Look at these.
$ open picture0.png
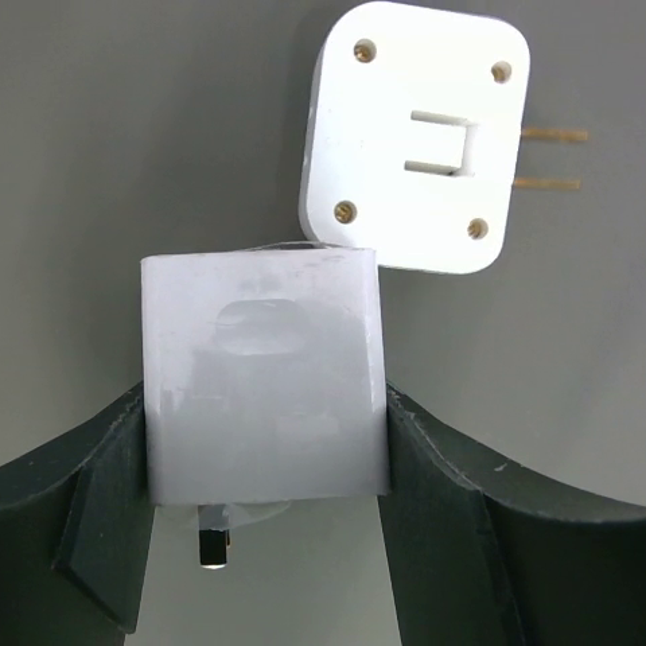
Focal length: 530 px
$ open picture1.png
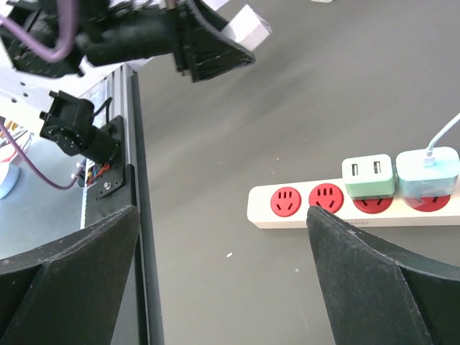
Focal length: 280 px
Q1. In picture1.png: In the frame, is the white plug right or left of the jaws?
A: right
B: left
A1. A: right

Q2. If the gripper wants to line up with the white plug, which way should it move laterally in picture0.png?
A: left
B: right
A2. B: right

